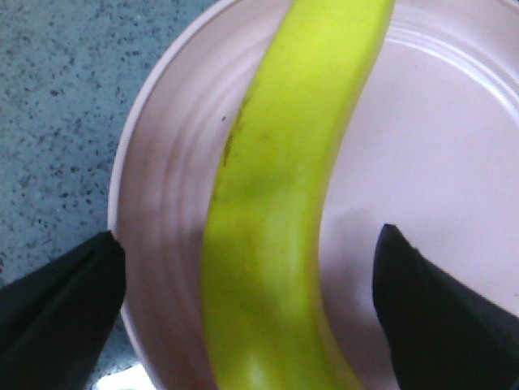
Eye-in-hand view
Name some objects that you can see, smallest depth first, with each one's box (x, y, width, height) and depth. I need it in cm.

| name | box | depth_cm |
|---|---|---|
| yellow banana | [202, 0, 192, 390] | 11.3 |
| pink plate | [109, 0, 410, 390] | 16.9 |

